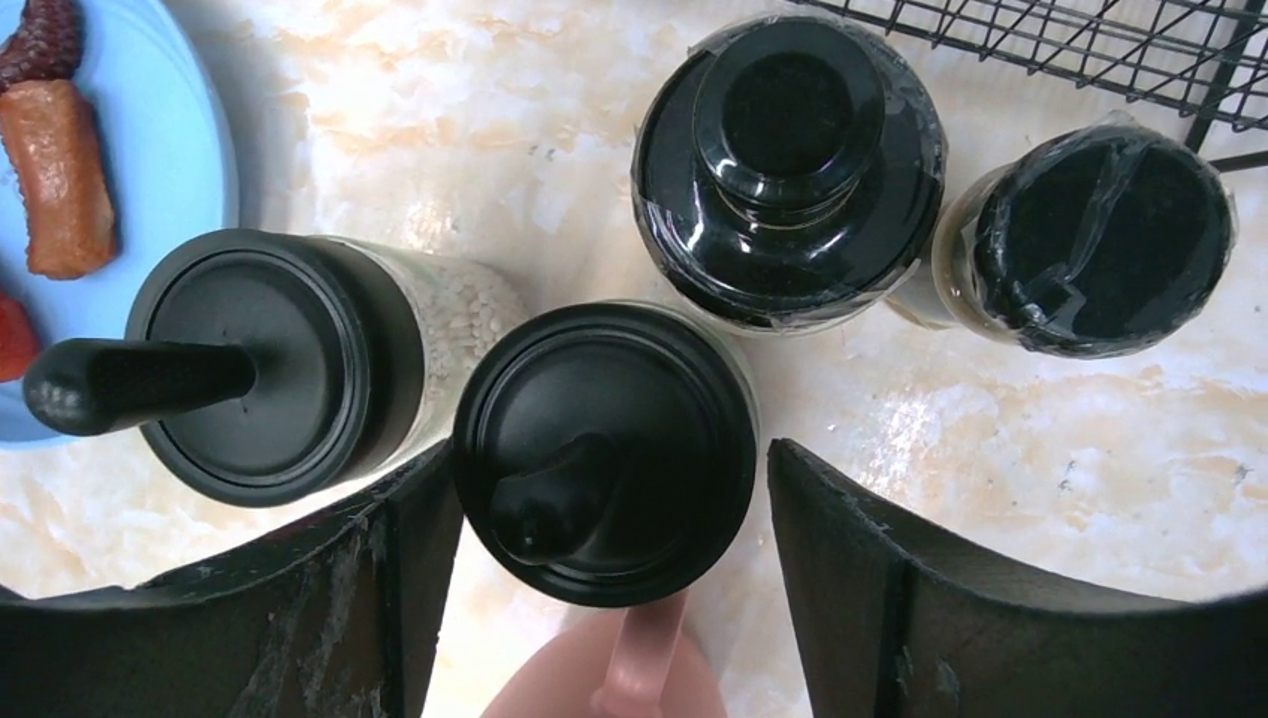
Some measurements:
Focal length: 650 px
With the camera at the origin and axes x right, y up, z backward, what are the coordinates of the black-lidded jar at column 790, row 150 in m?

(0.020, 0.028, -0.084)

Please state where the spice bottle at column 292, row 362 is relative to the camera as three numbers (x, y, z) in m, using axes x right, y up, z backward.

(-0.071, 0.000, -0.134)

